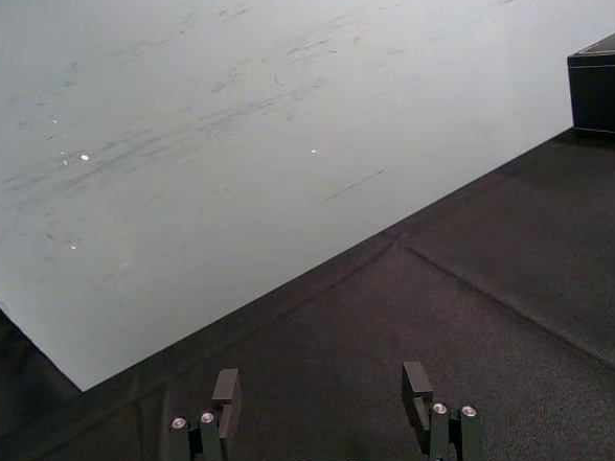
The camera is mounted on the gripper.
Of the spot at pixel <236, 9> and the spot at pixel <388, 312>, the camera is closer to the spot at pixel <388, 312>.
The distance between the lens and the spot at pixel <282, 439> is 335mm.
From the spot at pixel <15, 347> to the spot at pixel <319, 69> it is 610mm.
Measured from the camera, the spot at pixel <101, 165> is 601mm away.
Judging by eye, the spot at pixel <392, 241> is 542mm from the camera.
The spot at pixel <15, 347> appears at a camera distance of 605mm.
